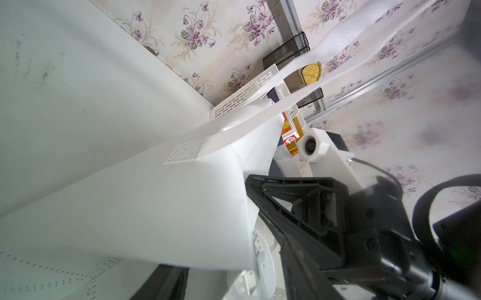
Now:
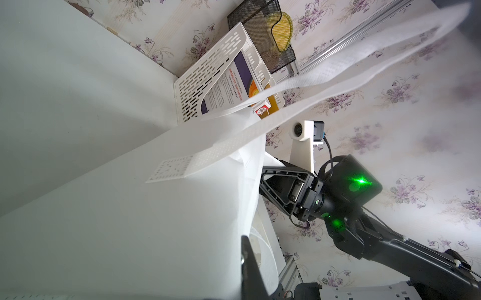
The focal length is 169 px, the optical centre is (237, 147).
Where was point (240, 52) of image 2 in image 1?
[273, 88]
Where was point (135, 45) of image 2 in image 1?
[184, 78]
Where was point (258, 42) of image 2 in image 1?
[289, 80]
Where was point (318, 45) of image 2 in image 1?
[346, 85]
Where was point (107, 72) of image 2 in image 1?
[162, 97]
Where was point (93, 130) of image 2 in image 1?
[148, 142]
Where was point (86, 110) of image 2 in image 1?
[145, 126]
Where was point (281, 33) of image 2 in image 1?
[311, 73]
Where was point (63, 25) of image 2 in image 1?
[138, 62]
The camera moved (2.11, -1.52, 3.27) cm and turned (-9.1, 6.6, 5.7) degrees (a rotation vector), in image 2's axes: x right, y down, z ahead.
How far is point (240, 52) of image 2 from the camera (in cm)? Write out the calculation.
In image 1: (273, 88)
Lens distortion: small, but non-square pixels can throw off triangulation
Estimated depth ≈ 43.8 cm
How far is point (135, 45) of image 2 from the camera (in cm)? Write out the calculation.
In image 1: (184, 78)
Lens distortion: small, but non-square pixels can throw off triangulation
Estimated depth ≈ 51.1 cm
